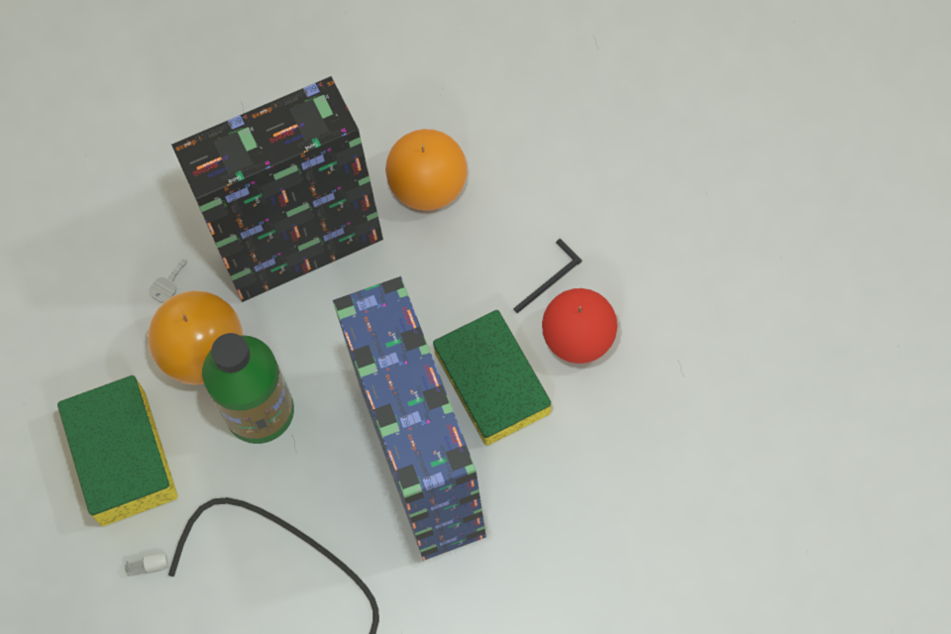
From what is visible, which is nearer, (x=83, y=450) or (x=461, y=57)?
(x=83, y=450)

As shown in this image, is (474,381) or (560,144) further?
(560,144)

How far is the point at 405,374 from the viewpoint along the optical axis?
1.25 metres

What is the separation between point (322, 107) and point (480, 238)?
242 mm

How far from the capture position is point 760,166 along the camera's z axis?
4.999 feet

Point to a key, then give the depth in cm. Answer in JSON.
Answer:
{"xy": [165, 284], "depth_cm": 150.0}

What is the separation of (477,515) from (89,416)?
0.36 metres

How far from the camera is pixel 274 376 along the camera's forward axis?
135.3 centimetres

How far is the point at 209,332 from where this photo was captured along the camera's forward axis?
4.603ft

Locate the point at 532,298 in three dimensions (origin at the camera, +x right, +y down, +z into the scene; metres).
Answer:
(0.052, -0.017, 1.475)

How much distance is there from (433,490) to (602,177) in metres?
0.43

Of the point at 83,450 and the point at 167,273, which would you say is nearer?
the point at 83,450

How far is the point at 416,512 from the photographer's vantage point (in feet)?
4.13

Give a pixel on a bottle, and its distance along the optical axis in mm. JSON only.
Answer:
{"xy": [248, 387], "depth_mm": 1337}

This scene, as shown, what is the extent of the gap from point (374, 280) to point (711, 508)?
0.37 metres

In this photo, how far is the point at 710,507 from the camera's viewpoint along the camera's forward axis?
1395 millimetres

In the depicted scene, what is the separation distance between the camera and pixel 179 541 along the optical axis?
1.40m

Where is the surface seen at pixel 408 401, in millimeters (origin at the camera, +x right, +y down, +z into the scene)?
(-52, 65, 1242)

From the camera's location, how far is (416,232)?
4.965 ft
